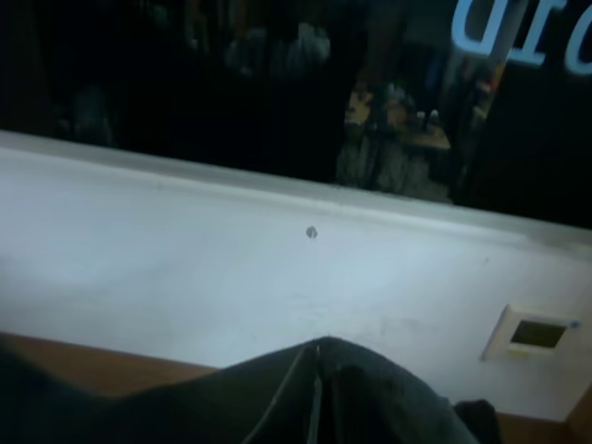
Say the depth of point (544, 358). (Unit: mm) Measured from the camera, point (544, 358) is 684 mm away.
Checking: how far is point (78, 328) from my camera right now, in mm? Point (78, 328) is at a depth of 776 mm.
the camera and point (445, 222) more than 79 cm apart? no
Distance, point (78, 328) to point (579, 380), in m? The distance from point (78, 328) to point (579, 380) is 0.939 m.
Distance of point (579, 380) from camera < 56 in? yes
